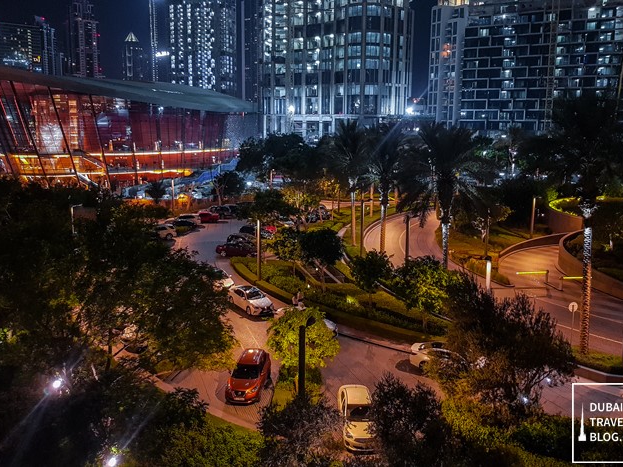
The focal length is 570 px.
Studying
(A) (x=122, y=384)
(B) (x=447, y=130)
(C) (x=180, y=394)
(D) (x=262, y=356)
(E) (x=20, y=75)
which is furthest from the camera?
(E) (x=20, y=75)

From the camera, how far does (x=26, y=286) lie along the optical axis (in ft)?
41.1

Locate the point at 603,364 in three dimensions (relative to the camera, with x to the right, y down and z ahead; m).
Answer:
(9.74, 4.37, 19.22)

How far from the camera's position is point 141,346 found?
16.8 m

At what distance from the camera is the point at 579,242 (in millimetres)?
37168

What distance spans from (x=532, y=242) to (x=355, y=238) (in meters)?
13.2

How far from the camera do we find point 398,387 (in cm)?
1156

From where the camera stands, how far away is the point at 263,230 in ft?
142

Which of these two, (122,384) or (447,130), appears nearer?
(122,384)

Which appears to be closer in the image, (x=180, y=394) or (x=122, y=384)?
(x=122, y=384)

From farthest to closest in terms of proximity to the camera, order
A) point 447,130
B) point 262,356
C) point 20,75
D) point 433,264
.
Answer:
point 20,75
point 447,130
point 433,264
point 262,356

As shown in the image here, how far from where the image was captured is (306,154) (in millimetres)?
60810

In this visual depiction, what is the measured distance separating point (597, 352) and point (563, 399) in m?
4.06

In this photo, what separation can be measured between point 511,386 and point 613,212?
900 inches

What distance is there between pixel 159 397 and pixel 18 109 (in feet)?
238

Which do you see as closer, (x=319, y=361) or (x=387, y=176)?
(x=319, y=361)

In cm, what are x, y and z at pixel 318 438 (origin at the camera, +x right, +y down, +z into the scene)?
(13, 394, 1102)

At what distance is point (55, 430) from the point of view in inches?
406

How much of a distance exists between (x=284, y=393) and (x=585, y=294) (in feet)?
37.8

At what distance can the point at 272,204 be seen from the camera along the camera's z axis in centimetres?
3298

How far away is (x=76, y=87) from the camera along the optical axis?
7639 centimetres

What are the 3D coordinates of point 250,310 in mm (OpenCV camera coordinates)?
(-2790, 3521, 26177)

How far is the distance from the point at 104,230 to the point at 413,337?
13.1 metres
